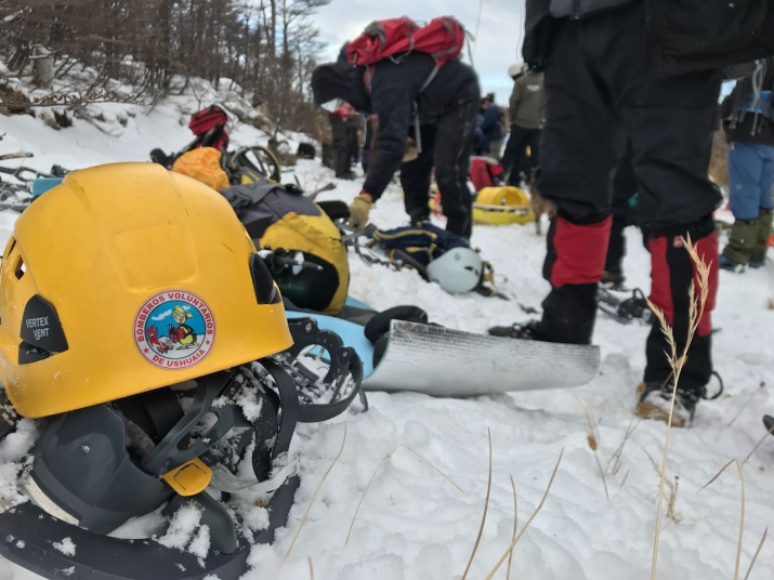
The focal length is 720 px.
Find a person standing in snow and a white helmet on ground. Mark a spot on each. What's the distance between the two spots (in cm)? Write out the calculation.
Person standing in snow: at (396, 120), depth ≈ 310.9 cm
White helmet on ground: at (456, 271), depth ≈ 315.5 cm
Gap across the image ≈ 70.2 cm
Depth gap = 315.5 - 310.9 = 4.6 cm
Total distance = sqrt(gap across the image^2 + depth gap^2) = sqrt(70.2^2 + 4.6^2) = 70.4 cm
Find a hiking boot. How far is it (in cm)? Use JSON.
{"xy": [663, 404], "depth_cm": 196.5}
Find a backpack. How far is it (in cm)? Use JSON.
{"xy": [404, 44], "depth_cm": 314.3}
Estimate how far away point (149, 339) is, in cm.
141.1
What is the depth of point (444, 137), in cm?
343.7
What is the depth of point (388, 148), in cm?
308.1
